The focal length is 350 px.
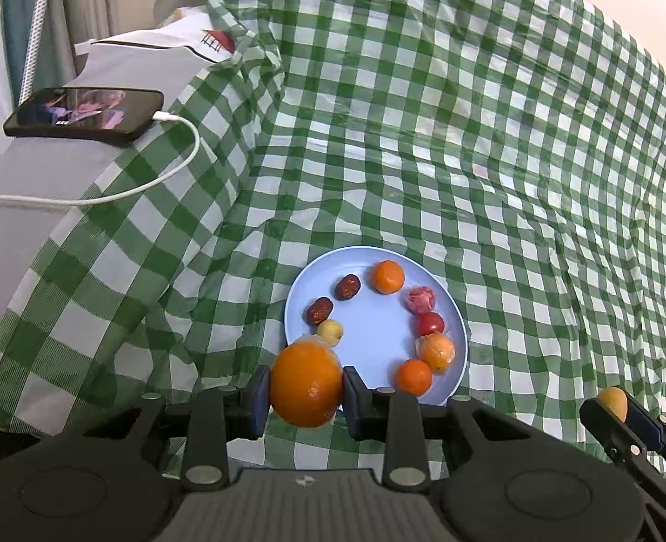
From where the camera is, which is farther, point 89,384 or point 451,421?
point 89,384

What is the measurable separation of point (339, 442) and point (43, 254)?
0.927 feet

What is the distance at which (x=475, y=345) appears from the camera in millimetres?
377

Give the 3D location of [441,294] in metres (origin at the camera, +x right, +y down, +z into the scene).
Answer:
(0.125, 0.026, 0.385)

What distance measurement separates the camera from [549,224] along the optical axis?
551 mm

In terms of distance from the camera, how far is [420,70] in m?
0.52

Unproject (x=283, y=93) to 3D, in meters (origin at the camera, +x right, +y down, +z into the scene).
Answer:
(-0.081, -0.314, 0.549)

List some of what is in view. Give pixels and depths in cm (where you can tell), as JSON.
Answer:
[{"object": "pale yellow fruit", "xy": [330, 332]}, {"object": "white charging cable", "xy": [132, 191]}, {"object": "red tomato", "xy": [431, 324], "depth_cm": 35.7}, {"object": "black phone", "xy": [86, 110], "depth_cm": 22.8}, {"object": "light blue plate", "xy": [374, 305], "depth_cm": 37.5}]

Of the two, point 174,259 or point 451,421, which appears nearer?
point 451,421

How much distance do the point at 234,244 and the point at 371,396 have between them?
0.31m

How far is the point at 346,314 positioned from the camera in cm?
36.1

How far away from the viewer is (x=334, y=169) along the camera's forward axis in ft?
1.64

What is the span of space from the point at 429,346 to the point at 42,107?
457 millimetres

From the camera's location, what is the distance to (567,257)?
511 millimetres

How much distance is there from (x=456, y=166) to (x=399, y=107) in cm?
14.6

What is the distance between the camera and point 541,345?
39.9 centimetres

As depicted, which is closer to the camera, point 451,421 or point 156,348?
point 451,421

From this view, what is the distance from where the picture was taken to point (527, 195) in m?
0.59
